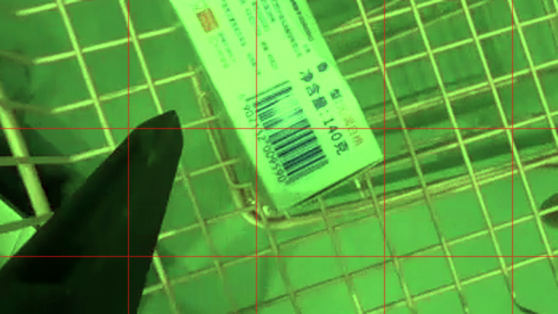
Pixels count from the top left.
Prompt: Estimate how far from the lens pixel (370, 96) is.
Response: 32.7 in from the camera.

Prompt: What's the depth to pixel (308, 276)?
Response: 33.3 in, roughly.

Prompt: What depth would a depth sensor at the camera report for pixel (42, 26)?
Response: Depth: 33.9 in.

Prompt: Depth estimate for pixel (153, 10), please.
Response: Approximately 33.2 in.

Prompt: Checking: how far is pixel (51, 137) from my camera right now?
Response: 34.2 in or so.

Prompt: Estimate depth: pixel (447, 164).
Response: Estimated at 32.0 in.

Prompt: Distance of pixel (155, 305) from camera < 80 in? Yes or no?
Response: Yes.

